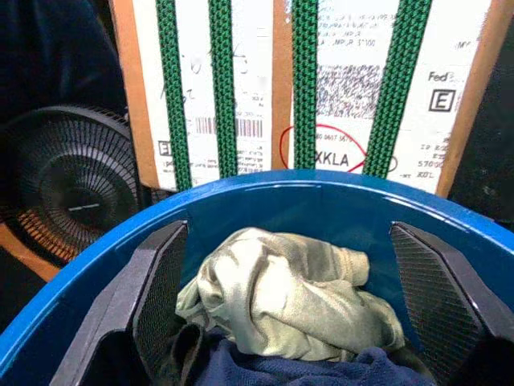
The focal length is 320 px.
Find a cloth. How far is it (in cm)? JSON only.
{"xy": [279, 291], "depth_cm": 18.2}
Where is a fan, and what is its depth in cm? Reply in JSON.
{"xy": [70, 185], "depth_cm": 55.6}
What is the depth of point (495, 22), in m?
0.175
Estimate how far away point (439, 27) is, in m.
0.181
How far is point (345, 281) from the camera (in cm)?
21.2
